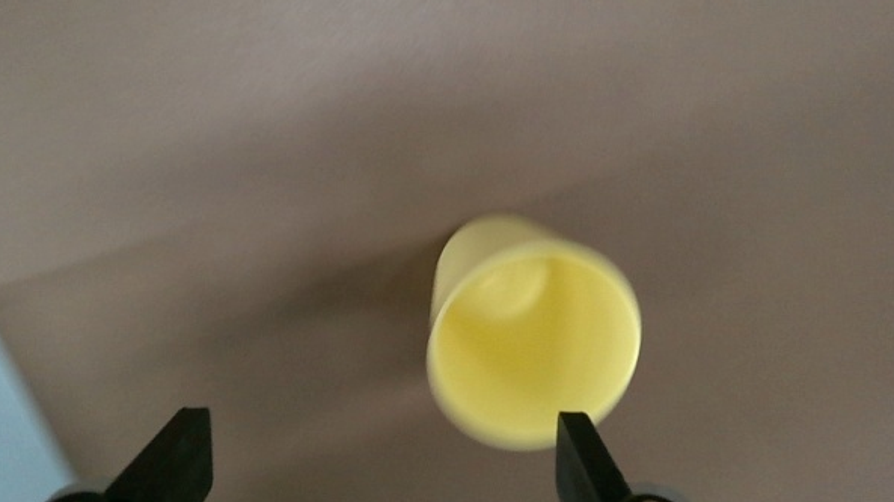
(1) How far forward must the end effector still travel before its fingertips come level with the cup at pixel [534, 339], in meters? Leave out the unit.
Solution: 0.109
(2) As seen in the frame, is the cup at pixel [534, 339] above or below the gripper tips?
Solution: above
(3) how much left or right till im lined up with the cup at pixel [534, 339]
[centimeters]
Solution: 6.2 right
